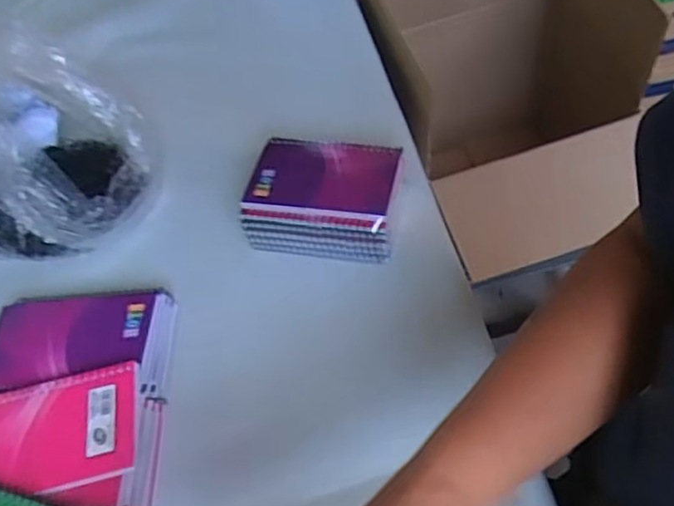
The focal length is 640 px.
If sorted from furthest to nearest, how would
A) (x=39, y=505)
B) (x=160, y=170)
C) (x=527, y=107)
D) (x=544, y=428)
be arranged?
(x=527, y=107), (x=160, y=170), (x=39, y=505), (x=544, y=428)

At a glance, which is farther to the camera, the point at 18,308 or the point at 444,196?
the point at 444,196

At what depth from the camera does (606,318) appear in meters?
0.303

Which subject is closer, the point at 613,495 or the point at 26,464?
the point at 613,495

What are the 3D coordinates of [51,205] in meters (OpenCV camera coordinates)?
(-0.239, -0.041, 0.584)

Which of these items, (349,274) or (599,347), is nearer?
(599,347)

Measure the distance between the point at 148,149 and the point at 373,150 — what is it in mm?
229

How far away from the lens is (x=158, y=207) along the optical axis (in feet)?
2.118

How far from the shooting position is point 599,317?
0.303m

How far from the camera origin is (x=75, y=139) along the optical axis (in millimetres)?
665

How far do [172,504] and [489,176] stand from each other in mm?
495

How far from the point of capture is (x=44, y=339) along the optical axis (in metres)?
0.544

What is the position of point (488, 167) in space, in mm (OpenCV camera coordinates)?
(187, -105, 758)

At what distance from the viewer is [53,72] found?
0.628 m

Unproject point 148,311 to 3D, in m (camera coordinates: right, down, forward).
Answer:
(-0.149, 0.048, 0.546)

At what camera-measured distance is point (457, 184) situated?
0.764m

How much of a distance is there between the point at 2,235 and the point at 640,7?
3.099 feet

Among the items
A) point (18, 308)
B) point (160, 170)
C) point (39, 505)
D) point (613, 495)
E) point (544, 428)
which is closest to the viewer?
point (544, 428)

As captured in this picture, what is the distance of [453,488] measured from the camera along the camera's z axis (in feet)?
0.926

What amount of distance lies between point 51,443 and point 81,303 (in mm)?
118

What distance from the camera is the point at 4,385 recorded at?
0.537 m

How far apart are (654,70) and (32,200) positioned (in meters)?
1.010

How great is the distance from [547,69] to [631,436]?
0.892 metres
